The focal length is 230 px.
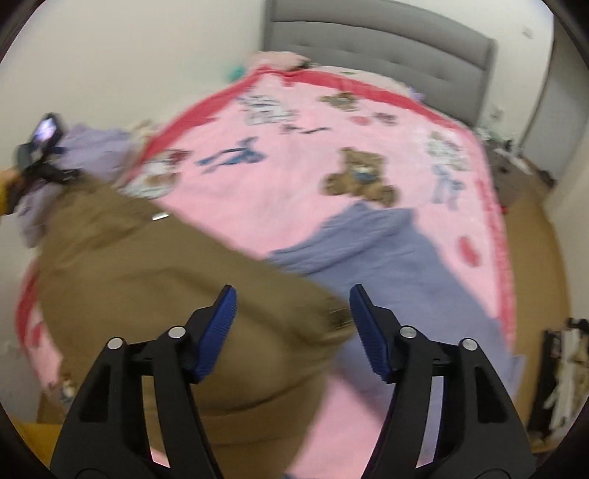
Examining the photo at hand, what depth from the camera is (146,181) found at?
546 millimetres

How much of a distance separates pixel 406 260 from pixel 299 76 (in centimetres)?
109.8

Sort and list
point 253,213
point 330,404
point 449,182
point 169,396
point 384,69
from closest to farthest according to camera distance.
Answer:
point 169,396
point 330,404
point 253,213
point 449,182
point 384,69

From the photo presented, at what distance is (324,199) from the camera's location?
496 millimetres

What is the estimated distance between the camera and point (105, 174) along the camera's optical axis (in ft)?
1.38

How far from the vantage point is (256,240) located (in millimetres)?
432

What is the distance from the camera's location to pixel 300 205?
1.596 ft

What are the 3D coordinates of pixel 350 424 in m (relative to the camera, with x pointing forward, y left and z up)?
(0.233, -0.084, -0.273)

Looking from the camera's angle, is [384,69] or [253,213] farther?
[384,69]

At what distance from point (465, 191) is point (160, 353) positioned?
79.5 centimetres

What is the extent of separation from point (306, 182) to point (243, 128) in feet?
1.11

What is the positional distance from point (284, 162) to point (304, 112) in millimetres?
332

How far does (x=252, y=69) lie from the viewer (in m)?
1.01

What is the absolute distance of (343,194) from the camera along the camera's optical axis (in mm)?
505

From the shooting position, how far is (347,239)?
0.38 m

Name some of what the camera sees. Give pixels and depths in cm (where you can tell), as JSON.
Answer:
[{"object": "blue-grey knit", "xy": [397, 265], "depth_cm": 34.8}, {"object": "jacket", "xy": [154, 280]}]

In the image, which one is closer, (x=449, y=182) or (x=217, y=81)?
(x=449, y=182)

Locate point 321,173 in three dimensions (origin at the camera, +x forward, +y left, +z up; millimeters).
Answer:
(551, -73, 154)
